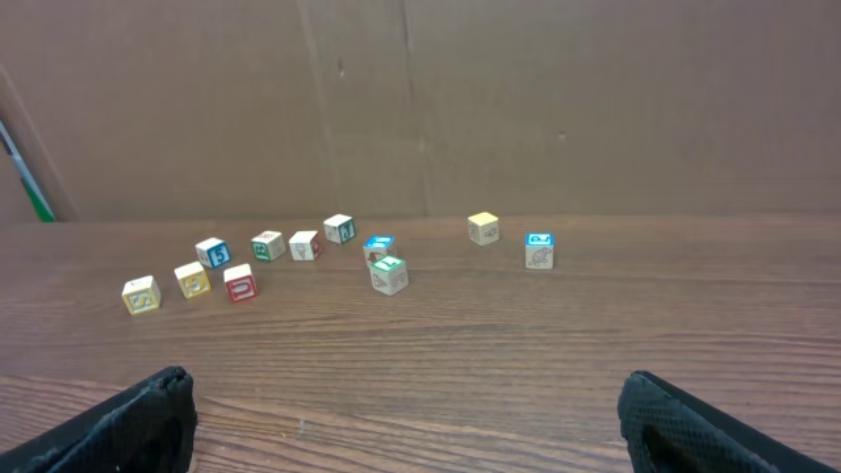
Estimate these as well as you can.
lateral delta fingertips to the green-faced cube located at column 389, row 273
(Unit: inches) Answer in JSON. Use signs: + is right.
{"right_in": -1.2}
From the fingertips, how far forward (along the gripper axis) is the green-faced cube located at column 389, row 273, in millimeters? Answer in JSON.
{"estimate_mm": 328}
